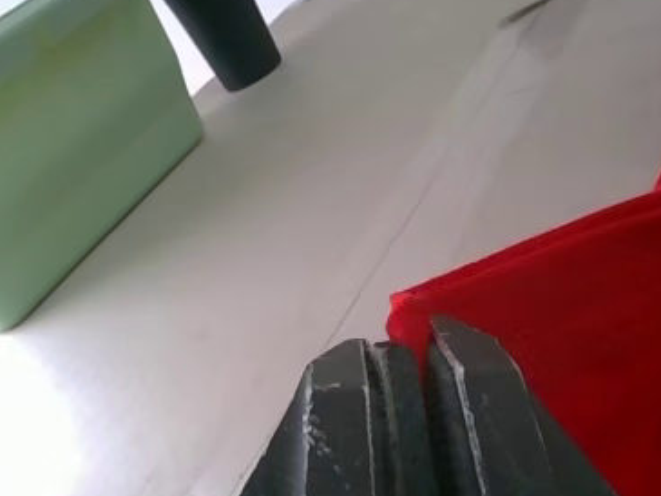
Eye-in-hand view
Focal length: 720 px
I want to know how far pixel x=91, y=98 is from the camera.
49.8 cm
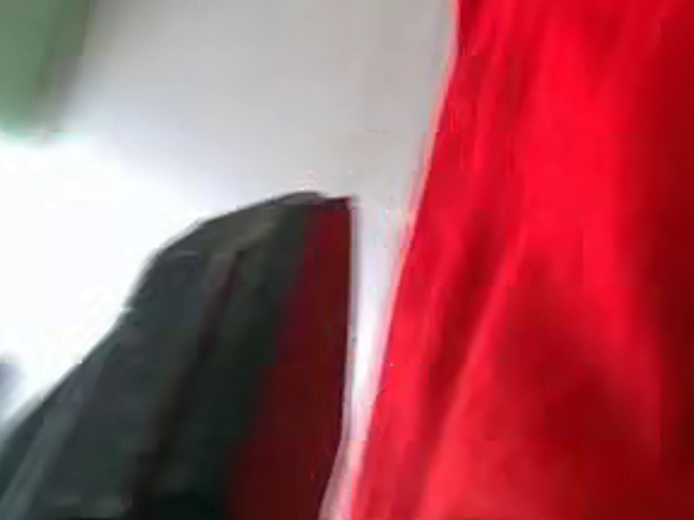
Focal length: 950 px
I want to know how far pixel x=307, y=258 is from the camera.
8.2 cm
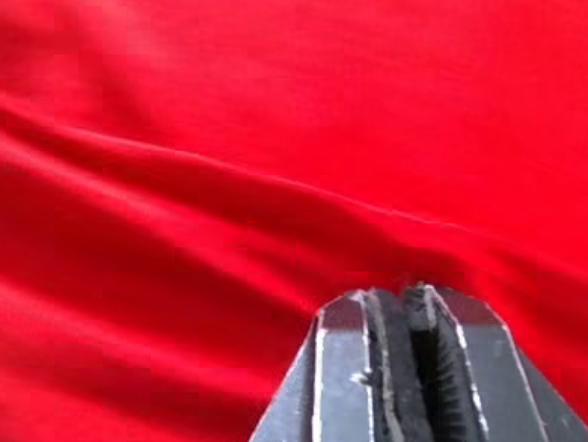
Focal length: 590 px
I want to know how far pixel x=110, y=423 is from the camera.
10.9 cm
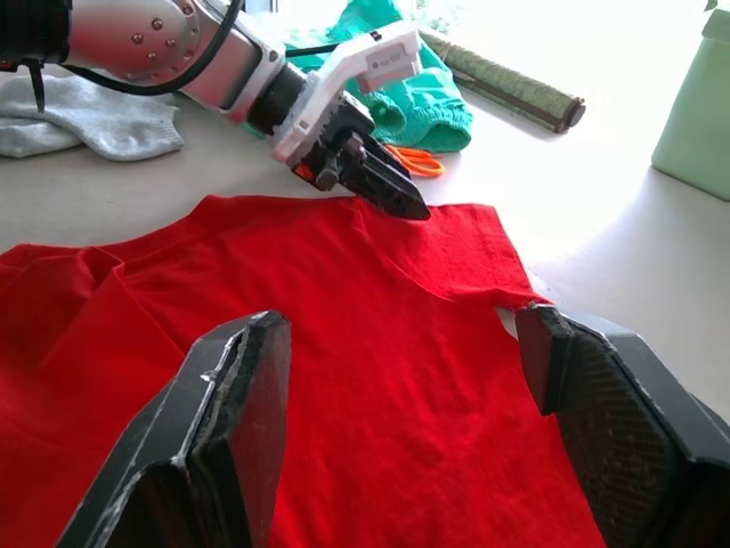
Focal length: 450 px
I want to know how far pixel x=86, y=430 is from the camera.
18.0 cm
